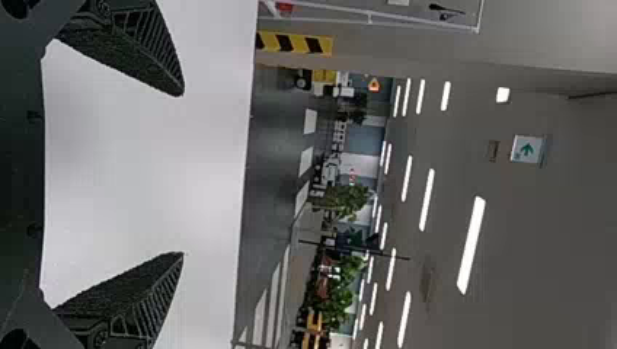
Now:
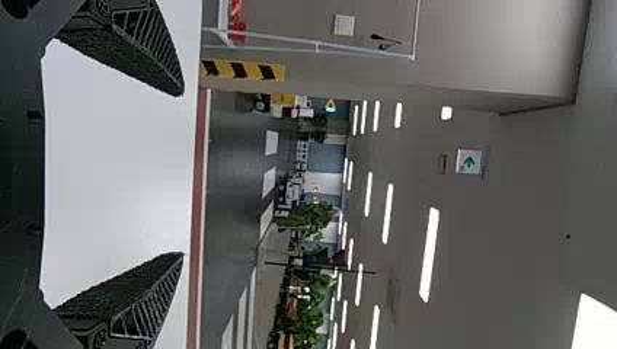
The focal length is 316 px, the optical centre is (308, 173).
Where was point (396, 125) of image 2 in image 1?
[442, 108]
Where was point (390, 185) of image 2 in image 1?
[431, 171]
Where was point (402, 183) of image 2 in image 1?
[445, 170]
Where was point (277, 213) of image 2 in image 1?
[312, 192]
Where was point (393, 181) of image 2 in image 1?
[435, 166]
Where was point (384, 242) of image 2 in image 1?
[421, 228]
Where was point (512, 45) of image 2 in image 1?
[601, 14]
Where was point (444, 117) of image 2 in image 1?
[499, 99]
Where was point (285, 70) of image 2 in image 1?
[333, 43]
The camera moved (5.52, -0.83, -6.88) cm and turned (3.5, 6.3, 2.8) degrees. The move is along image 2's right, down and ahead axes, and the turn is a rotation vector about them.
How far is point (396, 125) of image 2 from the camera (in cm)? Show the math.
Match in image 1: (442, 108)
Lens distortion: small
With the camera's turn undone = (442, 108) rotated by (-3.5, -6.3, -2.8) degrees = (399, 125)
Parallax in x = 399 − 396 = 3 px, too small to triangulate
Depth by eye ≈ 655.1 cm
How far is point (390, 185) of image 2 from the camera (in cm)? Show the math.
Match in image 1: (431, 171)
Lens distortion: small
With the camera's turn undone = (431, 171) rotated by (-3.5, -6.3, -2.8) degrees = (393, 185)
Parallax in x = 393 − 390 = 3 px, too small to triangulate
Depth by eye ≈ 660.6 cm
